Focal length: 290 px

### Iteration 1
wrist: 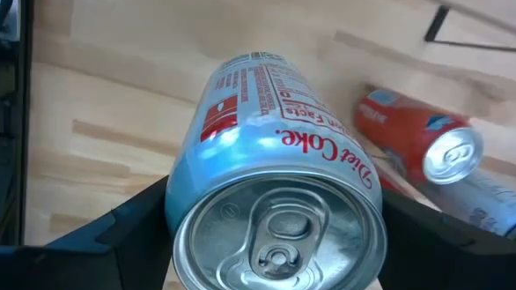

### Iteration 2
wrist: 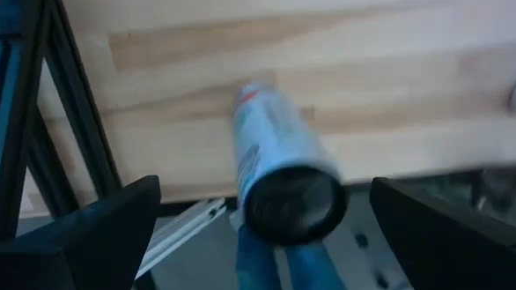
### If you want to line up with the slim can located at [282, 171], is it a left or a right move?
right


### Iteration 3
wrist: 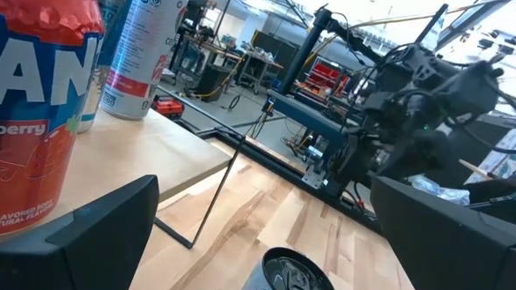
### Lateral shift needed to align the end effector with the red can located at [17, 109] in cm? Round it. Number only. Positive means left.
10

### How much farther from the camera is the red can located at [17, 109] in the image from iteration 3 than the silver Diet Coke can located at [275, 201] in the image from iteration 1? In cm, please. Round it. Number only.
4

